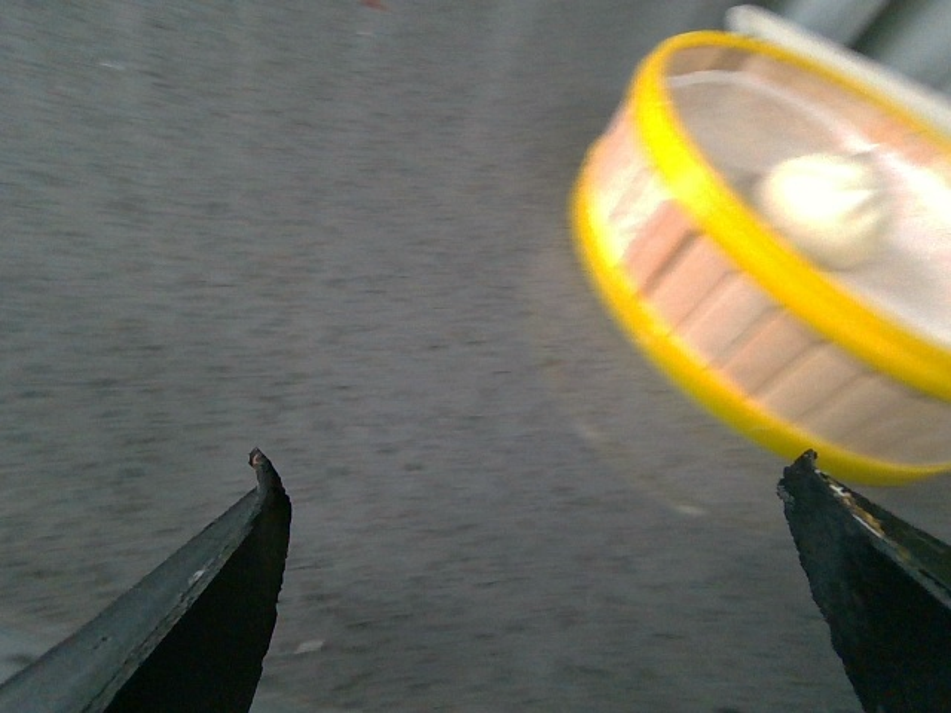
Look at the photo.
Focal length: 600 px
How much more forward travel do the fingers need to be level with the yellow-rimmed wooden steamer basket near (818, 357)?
9.1 centimeters
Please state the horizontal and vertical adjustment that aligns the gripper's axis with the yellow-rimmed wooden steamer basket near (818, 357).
10.4 centimeters right, 2.5 centimeters down
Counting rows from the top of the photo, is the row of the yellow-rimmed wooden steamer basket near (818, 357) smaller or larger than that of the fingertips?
smaller
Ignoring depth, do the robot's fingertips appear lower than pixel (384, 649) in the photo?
no
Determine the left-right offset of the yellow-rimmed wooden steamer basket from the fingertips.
10.4 centimeters right
